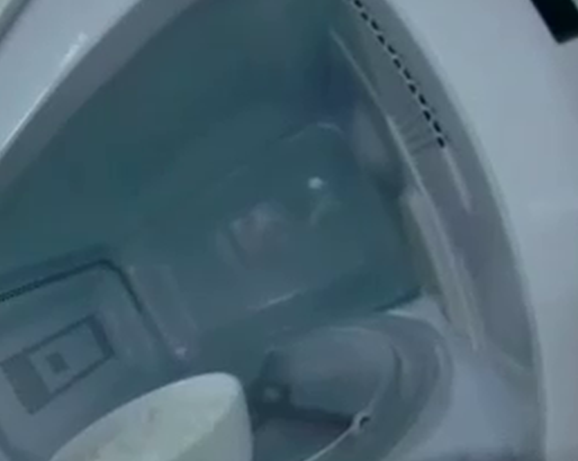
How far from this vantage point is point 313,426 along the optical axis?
6.96 inches

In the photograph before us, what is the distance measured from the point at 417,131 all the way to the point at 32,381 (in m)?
0.312

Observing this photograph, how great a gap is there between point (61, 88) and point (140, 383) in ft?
1.131

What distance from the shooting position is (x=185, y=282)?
0.378 metres

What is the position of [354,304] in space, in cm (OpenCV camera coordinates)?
(6.6, 7.0, 35.0)

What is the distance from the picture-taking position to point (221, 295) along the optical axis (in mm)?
377

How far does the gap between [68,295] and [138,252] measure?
103mm

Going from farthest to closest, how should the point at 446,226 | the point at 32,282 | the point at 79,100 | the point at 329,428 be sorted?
the point at 32,282
the point at 329,428
the point at 446,226
the point at 79,100

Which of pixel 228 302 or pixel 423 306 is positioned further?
pixel 228 302

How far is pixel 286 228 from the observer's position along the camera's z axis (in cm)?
36.0

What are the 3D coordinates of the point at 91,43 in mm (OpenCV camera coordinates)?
(-46, -53, 79)

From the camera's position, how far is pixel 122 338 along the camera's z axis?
341 mm

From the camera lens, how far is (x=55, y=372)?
241 millimetres

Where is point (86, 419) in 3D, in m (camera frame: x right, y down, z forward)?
(-0.183, 0.176, 0.246)

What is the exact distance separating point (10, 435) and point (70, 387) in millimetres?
90

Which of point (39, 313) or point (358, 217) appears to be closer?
point (39, 313)

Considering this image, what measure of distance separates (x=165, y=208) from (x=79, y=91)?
27.2 centimetres

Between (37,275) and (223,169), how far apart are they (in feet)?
0.667

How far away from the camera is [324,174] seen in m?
0.345

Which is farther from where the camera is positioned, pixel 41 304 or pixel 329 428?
pixel 41 304

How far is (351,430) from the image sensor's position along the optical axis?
156 mm

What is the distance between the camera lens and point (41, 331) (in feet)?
0.801

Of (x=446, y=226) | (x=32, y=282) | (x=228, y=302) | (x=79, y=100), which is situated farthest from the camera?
(x=228, y=302)
